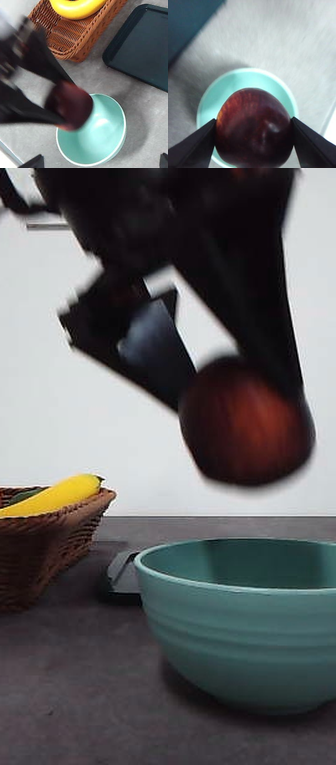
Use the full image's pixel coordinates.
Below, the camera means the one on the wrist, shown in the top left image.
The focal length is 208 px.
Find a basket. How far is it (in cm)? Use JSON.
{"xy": [74, 32], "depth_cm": 49.9}
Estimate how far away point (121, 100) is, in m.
0.393
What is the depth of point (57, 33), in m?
0.522
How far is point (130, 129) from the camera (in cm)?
36.5
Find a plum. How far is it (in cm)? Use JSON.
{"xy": [70, 105], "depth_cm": 23.9}
